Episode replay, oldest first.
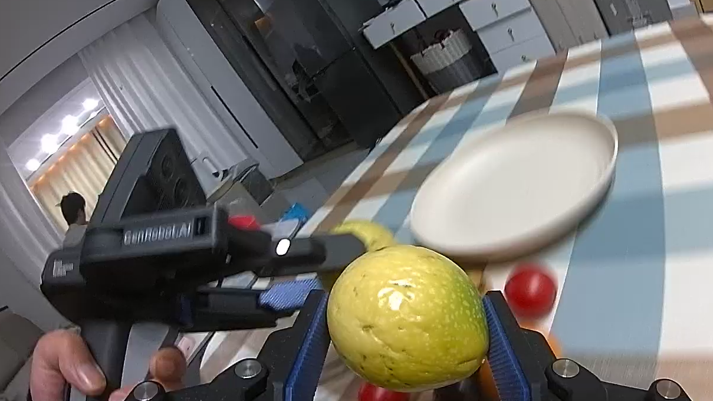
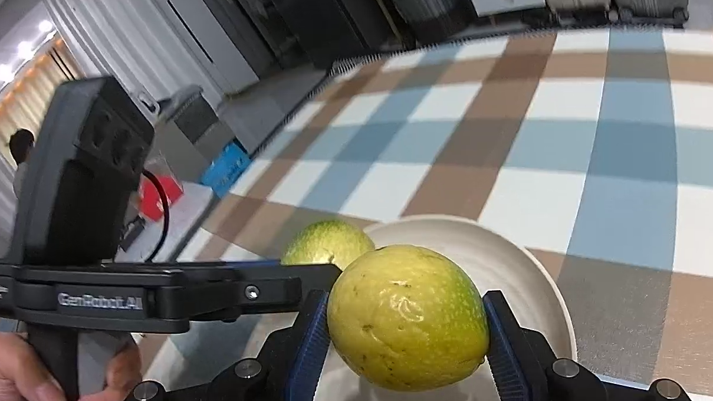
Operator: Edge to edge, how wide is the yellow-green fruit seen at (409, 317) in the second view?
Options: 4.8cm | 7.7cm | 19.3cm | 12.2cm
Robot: 4.8cm
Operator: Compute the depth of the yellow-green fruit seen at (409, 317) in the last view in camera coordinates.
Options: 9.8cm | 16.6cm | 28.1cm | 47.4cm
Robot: 9.8cm
